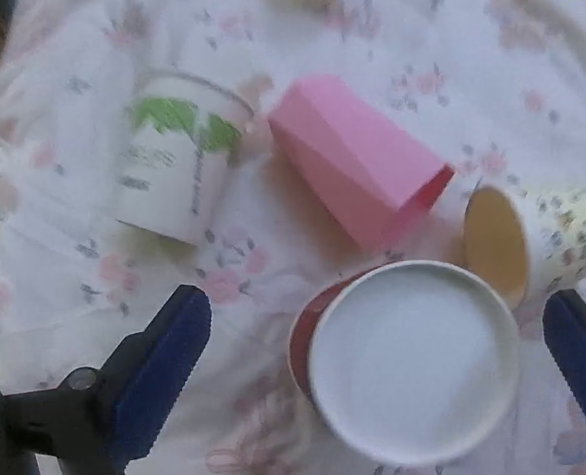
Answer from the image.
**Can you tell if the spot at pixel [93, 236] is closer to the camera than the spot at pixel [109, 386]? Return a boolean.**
False

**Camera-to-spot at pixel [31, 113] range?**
About 26.7cm

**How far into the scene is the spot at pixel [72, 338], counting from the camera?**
About 23.0cm

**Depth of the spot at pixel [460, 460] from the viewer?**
About 19.9cm

